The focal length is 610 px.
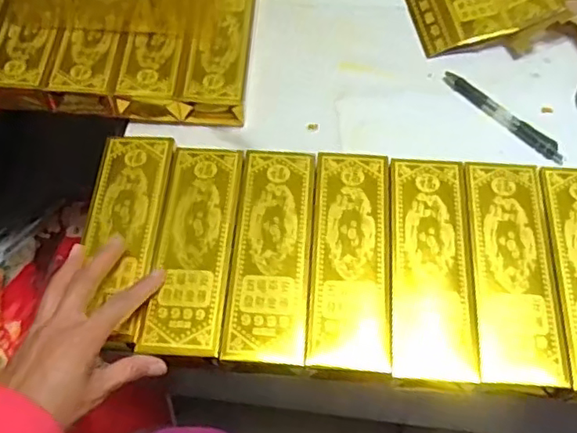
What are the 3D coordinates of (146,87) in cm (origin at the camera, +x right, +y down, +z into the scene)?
(-13.8, -12.5, 58.8)

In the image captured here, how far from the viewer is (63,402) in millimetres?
420

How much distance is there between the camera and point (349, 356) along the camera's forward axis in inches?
18.53

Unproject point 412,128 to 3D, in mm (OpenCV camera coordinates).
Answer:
(124, -88, 611)

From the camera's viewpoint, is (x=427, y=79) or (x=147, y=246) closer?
(x=147, y=246)

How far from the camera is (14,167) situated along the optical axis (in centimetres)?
104.7

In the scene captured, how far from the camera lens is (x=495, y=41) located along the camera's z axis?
0.65m

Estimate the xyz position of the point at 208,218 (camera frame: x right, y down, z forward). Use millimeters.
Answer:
(-69, 1, 527)

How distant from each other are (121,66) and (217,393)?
420mm

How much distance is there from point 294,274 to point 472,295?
0.14 meters

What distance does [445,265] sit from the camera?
0.50 meters

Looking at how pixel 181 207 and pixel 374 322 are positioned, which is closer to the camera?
pixel 374 322

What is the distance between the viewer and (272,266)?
504 millimetres

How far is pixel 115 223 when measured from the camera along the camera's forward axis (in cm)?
52.9

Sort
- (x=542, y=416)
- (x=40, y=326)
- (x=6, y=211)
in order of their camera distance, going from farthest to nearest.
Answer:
(x=6, y=211), (x=542, y=416), (x=40, y=326)

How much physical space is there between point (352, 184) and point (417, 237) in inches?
2.89

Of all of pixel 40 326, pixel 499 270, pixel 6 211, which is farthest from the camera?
pixel 6 211

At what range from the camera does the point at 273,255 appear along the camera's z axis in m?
0.51

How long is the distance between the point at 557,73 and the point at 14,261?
2.662 feet

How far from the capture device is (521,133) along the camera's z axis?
59.2cm

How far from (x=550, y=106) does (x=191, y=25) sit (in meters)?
0.37

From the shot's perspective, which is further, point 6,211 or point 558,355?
point 6,211

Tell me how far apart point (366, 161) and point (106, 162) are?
238mm
